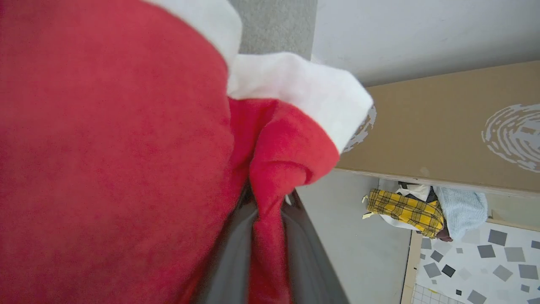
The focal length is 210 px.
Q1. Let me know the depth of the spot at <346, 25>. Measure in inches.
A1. 17.5 inches.

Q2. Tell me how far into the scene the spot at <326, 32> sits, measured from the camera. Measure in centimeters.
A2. 47.1 centimeters.

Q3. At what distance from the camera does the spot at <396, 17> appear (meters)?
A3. 0.403 meters.

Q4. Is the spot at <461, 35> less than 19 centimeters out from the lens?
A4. No.

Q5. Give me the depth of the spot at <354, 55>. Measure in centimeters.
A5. 54.6 centimeters.

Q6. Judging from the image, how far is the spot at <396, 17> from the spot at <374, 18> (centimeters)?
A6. 4.1 centimeters.

